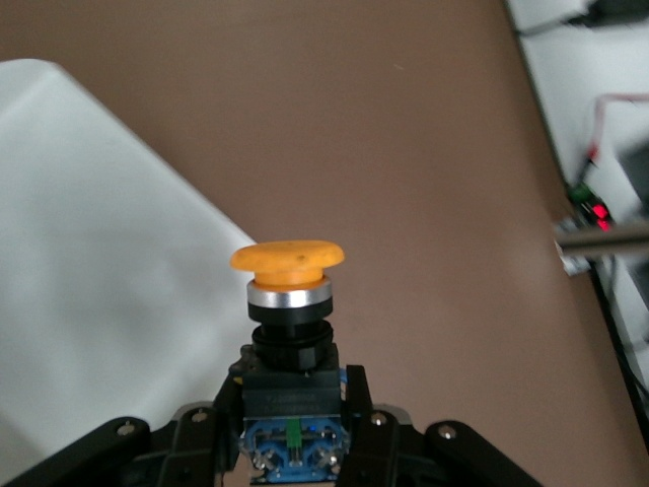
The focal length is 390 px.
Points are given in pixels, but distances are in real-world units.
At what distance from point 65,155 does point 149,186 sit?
6.3 cm

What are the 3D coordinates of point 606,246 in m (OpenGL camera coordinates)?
(0.367, -0.001, -0.509)

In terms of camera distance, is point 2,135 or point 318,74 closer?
point 2,135

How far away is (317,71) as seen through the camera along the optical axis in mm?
524

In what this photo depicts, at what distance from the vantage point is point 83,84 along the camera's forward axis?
0.472 metres

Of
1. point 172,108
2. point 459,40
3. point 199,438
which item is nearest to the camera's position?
point 199,438

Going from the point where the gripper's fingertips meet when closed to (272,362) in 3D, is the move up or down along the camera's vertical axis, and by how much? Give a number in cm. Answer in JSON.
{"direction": "up", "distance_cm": 1.8}

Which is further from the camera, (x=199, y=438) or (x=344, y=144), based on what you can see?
(x=344, y=144)

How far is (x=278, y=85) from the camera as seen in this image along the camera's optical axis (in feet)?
1.681

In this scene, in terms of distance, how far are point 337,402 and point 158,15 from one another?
0.537 meters

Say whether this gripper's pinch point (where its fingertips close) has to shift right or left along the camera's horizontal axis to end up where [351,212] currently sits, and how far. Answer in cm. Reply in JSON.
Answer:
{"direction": "right", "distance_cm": 4.3}

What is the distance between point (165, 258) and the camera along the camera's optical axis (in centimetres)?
30.0

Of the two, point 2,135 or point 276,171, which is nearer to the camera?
point 2,135

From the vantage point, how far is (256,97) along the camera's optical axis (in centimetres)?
50.6

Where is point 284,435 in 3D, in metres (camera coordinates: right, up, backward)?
(-0.015, -0.068, -0.139)

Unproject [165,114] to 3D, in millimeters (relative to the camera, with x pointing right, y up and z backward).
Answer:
(-201, 163, -487)

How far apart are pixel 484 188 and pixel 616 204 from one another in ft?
0.619

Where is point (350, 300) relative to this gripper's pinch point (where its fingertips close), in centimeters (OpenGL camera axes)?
(4.2, -1.5, -36.1)

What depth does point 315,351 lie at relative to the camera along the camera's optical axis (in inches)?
5.38

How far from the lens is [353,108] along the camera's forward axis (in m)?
0.530

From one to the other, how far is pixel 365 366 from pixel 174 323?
29.9 centimetres

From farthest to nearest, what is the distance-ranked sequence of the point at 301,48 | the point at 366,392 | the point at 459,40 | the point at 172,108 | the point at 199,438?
the point at 459,40 → the point at 301,48 → the point at 172,108 → the point at 366,392 → the point at 199,438

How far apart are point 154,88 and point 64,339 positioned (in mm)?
334

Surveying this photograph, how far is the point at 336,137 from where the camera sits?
0.524 metres

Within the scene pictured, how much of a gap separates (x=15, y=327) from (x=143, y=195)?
12.8 centimetres

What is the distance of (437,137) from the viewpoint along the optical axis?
55.1 centimetres

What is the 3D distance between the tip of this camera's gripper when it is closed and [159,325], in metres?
0.177
